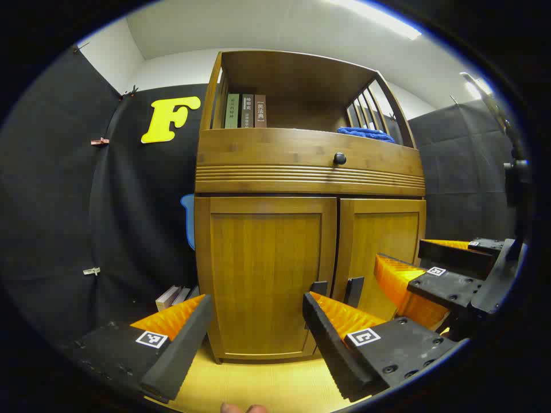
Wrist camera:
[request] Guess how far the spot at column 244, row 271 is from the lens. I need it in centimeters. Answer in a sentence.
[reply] The spot at column 244, row 271 appears at a camera distance of 34.8 cm.
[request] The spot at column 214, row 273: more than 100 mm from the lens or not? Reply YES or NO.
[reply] YES
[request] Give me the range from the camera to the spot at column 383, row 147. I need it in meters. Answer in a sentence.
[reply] The z-distance from the camera to the spot at column 383, row 147 is 0.380 m.
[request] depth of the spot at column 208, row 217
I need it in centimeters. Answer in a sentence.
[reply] The z-distance from the camera to the spot at column 208, row 217 is 33.3 cm.
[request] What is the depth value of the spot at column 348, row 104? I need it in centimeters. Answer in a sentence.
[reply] From where the picture was taken, the spot at column 348, row 104 is about 76.2 cm away.
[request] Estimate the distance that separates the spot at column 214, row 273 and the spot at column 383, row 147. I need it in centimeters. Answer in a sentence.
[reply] Taking depth into account, the spot at column 214, row 273 and the spot at column 383, row 147 are 51.1 cm apart.
